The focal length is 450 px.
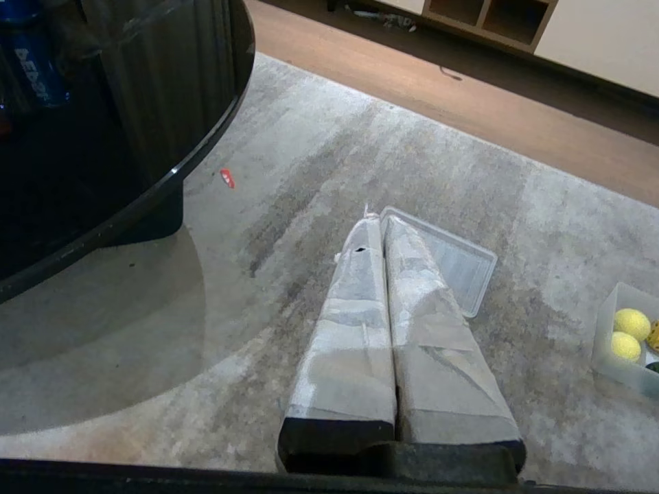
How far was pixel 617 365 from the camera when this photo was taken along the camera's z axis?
77.4 centimetres

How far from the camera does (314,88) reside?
1.30 metres

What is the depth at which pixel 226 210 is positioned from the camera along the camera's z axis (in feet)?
3.17

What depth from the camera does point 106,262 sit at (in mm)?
856

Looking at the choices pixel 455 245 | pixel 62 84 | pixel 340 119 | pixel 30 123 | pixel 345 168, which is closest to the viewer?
pixel 30 123

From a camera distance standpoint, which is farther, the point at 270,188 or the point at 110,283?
the point at 270,188

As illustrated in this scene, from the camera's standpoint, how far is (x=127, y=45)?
0.54 metres

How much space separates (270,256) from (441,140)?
0.60 meters

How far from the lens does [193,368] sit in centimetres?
74.4

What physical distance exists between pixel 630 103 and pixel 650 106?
60mm

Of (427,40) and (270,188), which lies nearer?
(270,188)

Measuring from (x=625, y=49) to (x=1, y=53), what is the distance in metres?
1.44

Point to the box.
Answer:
(606, 328)

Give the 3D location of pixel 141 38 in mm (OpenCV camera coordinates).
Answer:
(-233, -258, 555)

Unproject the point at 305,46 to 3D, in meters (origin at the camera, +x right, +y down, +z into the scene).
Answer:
(-0.079, -0.657, 1.457)

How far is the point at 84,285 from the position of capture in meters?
0.82

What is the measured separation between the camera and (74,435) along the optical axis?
0.66m

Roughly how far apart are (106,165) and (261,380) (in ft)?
1.49
